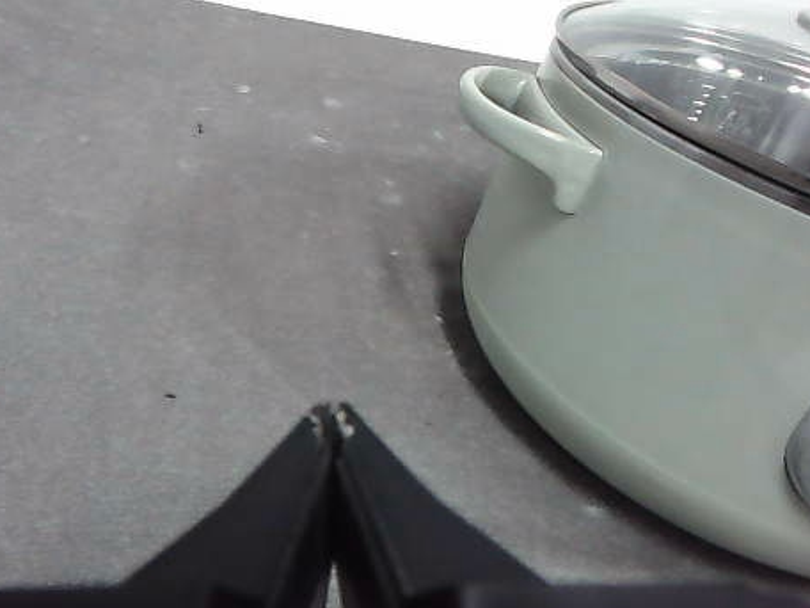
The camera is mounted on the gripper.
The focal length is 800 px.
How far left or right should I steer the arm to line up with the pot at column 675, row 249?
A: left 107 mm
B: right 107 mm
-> B: right 107 mm
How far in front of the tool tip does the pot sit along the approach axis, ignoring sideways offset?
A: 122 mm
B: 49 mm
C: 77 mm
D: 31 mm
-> A: 122 mm
